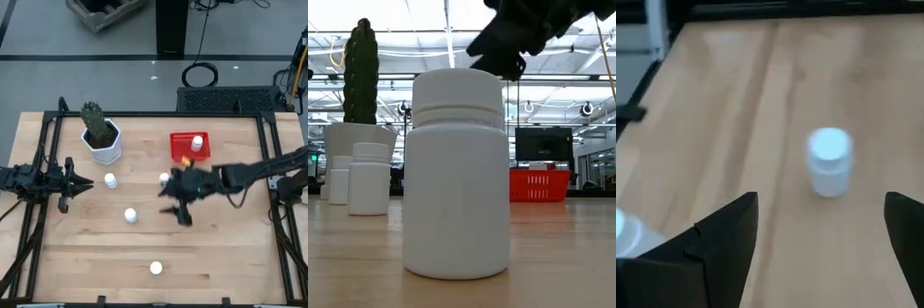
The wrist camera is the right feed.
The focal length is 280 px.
Relative to the jaws, the side-to-side position of the bottle seen at x=828, y=160 is 20 millimetres to the right.
The approach-axis offset between the TCP and the bottle seen at x=828, y=160 is 125 millimetres.
